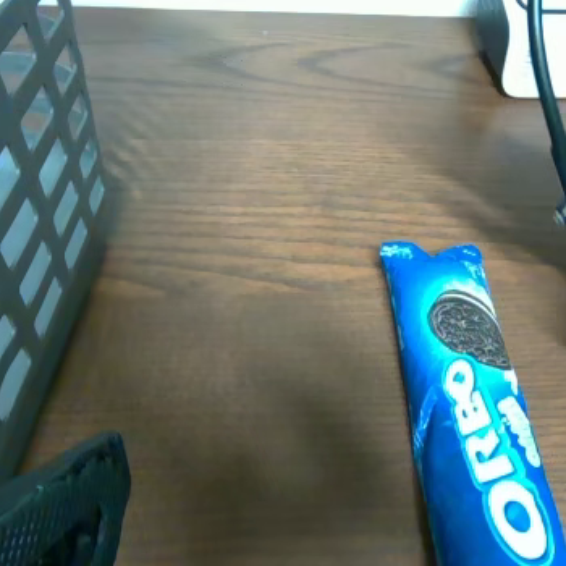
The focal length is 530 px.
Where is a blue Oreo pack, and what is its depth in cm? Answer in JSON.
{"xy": [495, 523], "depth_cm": 20.2}
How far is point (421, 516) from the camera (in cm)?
22.8
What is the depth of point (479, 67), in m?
0.473
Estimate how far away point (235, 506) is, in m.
0.224
